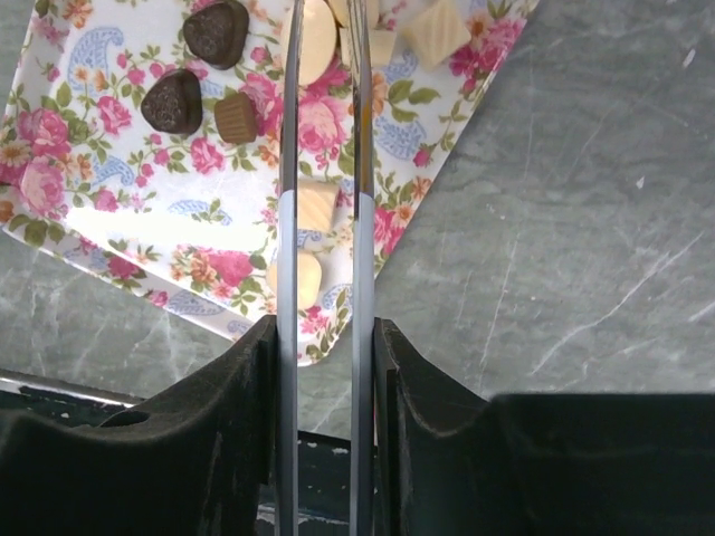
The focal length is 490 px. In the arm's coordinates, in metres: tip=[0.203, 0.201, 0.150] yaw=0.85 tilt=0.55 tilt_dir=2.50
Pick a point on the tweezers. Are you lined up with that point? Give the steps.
Tweezers: pixel (288, 348)
Going straight down, the gripper lands at: (352, 222)
Offset right in the picture ≈ -0.008 m
Offset up in the picture ≈ 0.003 m
Picture right, in the arm's axes = (cos(yaw), sin(yaw)) = (cos(0.85), sin(0.85)) = (0.660, 0.751)
Picture up, in the arm's axes = (-sin(yaw), cos(yaw)) = (-0.751, 0.660)
Move = offset right × picture right + offset up × picture up = -0.008 × (0.660, 0.751) + 0.003 × (-0.751, 0.660) = (-0.008, -0.004) m
New position = tip + move = (0.203, 0.201) + (-0.008, -0.004) = (0.195, 0.197) m
Length of the move = √((-0.008)² + (-0.004)²) = 0.009 m
Lined up (within 0.02 m)? 0.009 < 0.02, so yes
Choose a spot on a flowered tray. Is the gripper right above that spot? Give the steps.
Flowered tray: pixel (84, 161)
Going straight down, the gripper lands at: (352, 222)
Offset right in the picture ≈ -0.150 m
Offset up in the picture ≈ 0.036 m
Picture right, in the arm's axes = (cos(yaw), sin(yaw)) = (cos(0.85), sin(0.85)) = (0.660, 0.751)
Picture up, in the arm's axes = (-sin(yaw), cos(yaw)) = (-0.751, 0.660)
Move = offset right × picture right + offset up × picture up = -0.150 × (0.660, 0.751) + 0.036 × (-0.751, 0.660) = (-0.126, -0.089) m
New position = tip + move = (0.203, 0.201) + (-0.126, -0.089) = (0.077, 0.112) m
Length of the move = √((-0.126)² + (-0.089)²) = 0.154 m
Lined up (within 0.02 m)? 0.154 ≥ 0.02, so no
